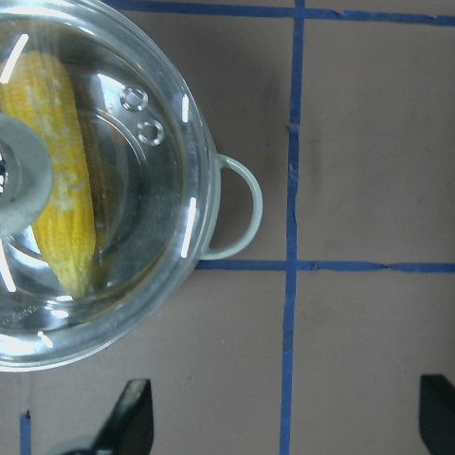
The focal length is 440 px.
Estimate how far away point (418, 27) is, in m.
0.411
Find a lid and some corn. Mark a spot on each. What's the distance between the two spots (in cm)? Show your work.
Lid: at (62, 75), depth: about 31.9 cm
Corn: at (36, 95), depth: about 30.6 cm
Difference across the image: about 2.2 cm
Depth difference = 31.9 - 30.6 = 1.3 cm
Distance = sqrt(difference across the image^2 + depth difference^2) = sqrt(2.2^2 + 1.3^2) = 2.6 cm
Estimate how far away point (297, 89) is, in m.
0.408
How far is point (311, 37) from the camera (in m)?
0.406
